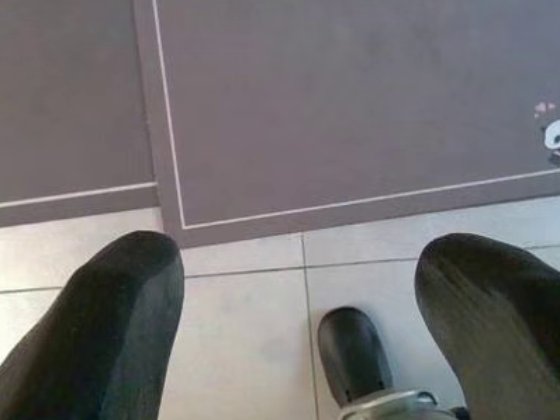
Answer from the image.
**Question:** Does pixel x=148, y=2 lie beyond 1000 millimetres of the camera? True or false?
**Answer:** false

**Question:** So how far away from us is pixel x=190, y=66 in this picture? No need to be exact.
**Answer:** 670 millimetres.

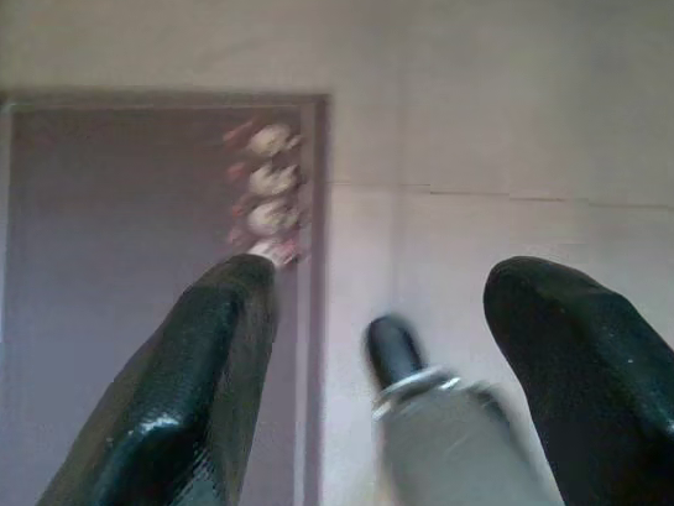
**Question:** Does pixel x=137, y=373 lie beyond 100 millimetres of the camera? True or false?
**Answer:** false

**Question:** So how far away from us is pixel x=379, y=350 in this picture? No need to be exact.
**Answer:** 604 millimetres.

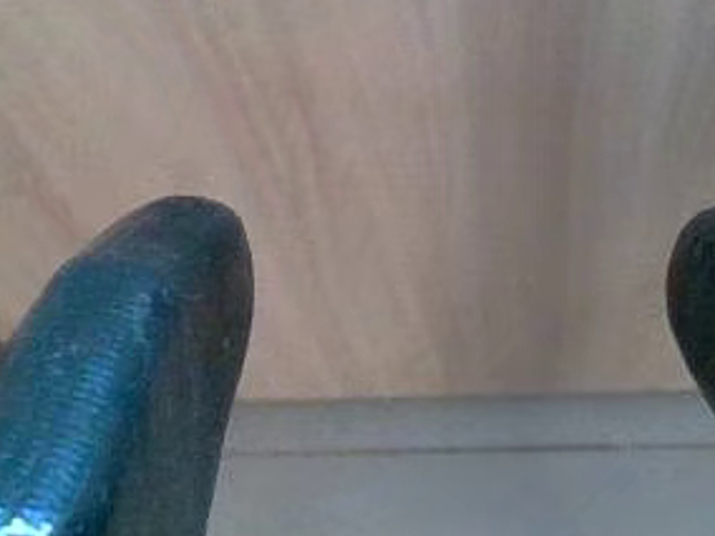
**Question:** Does pixel x=683, y=164 lie beyond 200 millimetres of the camera? True or false?
**Answer:** true

**Question:** So how far away from us is pixel x=154, y=330 in this picture? No need to be exact.
**Answer:** 70 millimetres.

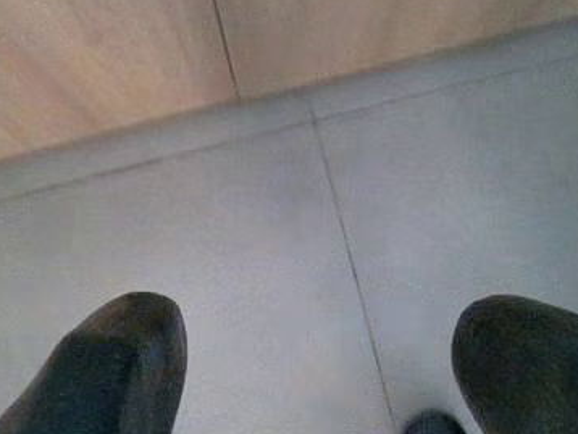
**Question:** Does pixel x=221, y=294 lie beyond 400 millimetres of the camera? True or false?
**Answer:** true

**Question:** So how far away from us is pixel x=362, y=404 in this picture? No need to be exact.
**Answer:** 616 millimetres.

